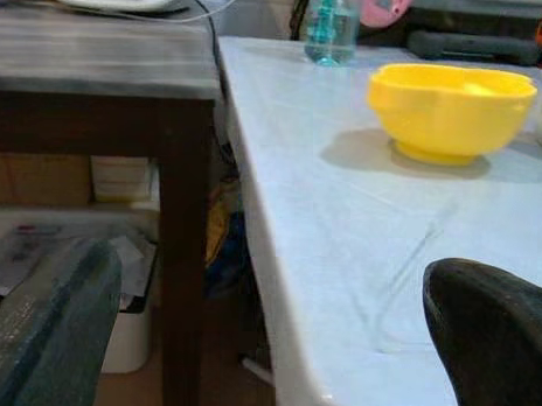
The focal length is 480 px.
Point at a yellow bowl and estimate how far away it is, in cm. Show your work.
Position in the image: (444, 114)
Endpoints: (372, 108), (524, 122)
Size in the image = √((524 − 372)² + (122 − 108)²) = 153 px
Physical size ≈ 9.8 cm
Depth = focal length × physical size ÷ size in the image = 480 × 9.8 ÷ 153 = 30.7 cm
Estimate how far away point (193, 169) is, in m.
0.577
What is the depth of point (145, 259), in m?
1.000
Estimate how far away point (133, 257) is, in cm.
96.4
